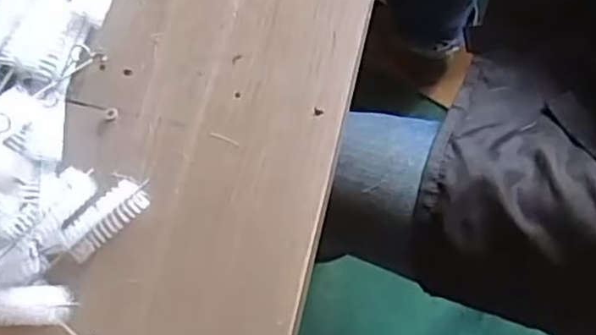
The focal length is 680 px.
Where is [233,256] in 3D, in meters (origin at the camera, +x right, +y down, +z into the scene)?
(-0.036, 0.050, 0.386)

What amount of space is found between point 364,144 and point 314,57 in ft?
0.47

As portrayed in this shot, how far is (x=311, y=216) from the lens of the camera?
0.38 meters

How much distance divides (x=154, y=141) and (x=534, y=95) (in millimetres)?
333

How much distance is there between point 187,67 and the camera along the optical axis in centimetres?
41.1

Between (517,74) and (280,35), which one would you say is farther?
(517,74)

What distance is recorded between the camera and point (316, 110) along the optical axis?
39.6 cm

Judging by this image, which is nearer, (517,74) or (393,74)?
(517,74)

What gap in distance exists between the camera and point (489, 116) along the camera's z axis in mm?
563

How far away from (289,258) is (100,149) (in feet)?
0.42

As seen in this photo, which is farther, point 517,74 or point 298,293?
point 517,74

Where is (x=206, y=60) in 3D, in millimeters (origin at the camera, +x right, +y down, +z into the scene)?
(-54, -64, 410)

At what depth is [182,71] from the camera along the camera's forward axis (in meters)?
0.41

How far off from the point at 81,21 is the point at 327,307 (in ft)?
2.35

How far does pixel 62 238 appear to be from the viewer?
38.0cm

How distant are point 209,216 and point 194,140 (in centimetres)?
4.6

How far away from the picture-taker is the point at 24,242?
371 mm

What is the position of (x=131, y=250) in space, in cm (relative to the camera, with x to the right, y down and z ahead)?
(-9.2, 4.6, 38.9)

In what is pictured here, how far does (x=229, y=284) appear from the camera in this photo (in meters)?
0.38

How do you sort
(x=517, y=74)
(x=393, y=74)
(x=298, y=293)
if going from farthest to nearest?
(x=393, y=74) > (x=517, y=74) > (x=298, y=293)

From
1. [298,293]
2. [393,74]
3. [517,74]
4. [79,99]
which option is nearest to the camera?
[298,293]

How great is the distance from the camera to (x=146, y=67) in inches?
16.32

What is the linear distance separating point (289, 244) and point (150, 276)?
0.260 feet
